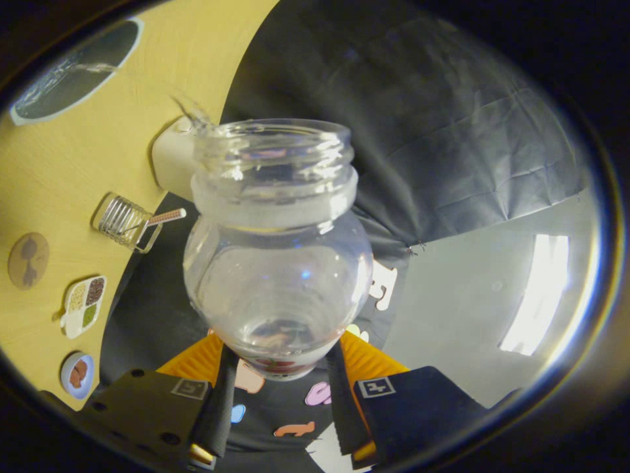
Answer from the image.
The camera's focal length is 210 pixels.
How far off is the spot at (222, 362) from the spot at (329, 97), in inches? Roughly is fine. Spell it out. thirty-four inches
I'd like the distance from the camera to the spot at (222, 362). (in inches) Roughly is fine. Spell it out. three inches
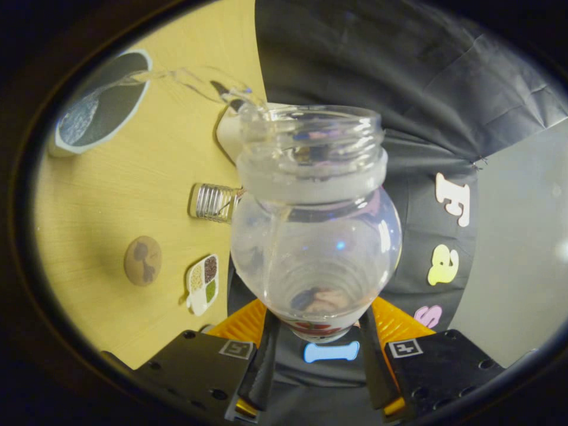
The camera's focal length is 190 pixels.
How far off is the spot at (181, 126) from the spot at (226, 228), in inches? Roughly is fine. Spell it out. fifteen inches
I'd like the distance from the camera to the spot at (226, 228). (in inches) Roughly is fine. Spell it out. twenty-three inches
